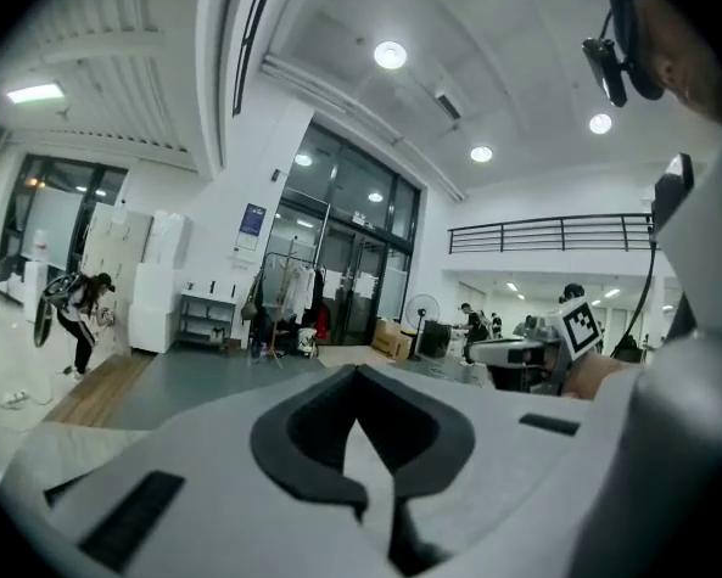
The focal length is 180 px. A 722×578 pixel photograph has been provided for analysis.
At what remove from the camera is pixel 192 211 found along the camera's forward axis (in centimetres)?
192.6

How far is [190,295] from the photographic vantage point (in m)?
1.85

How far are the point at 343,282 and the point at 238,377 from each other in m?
2.65

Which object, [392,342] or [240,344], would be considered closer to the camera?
[240,344]

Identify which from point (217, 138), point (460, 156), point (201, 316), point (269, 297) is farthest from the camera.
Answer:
point (460, 156)

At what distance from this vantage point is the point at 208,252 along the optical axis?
214.4 cm

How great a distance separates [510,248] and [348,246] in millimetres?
4235

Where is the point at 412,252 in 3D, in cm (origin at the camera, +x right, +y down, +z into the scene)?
(147.4, -104.2, 514.8)

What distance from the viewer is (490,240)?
4554 millimetres

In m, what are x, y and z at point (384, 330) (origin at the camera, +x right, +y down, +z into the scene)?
(0.536, 0.964, 4.240)

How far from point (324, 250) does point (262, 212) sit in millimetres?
1395

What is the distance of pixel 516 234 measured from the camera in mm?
3943

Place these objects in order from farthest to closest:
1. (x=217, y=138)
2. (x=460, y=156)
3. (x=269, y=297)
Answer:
(x=460, y=156)
(x=269, y=297)
(x=217, y=138)

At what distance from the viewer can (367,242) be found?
4.20m

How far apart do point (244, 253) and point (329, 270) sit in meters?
1.67

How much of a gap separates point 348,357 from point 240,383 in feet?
6.74

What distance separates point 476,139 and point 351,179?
345.2 cm

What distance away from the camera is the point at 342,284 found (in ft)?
12.85

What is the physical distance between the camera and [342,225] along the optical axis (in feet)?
12.24

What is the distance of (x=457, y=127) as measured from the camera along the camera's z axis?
3.23 m

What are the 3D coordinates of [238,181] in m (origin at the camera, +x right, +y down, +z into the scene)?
(-1.884, -1.623, 2.234)

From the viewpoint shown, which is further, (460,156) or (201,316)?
(460,156)

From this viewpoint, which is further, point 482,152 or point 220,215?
point 482,152
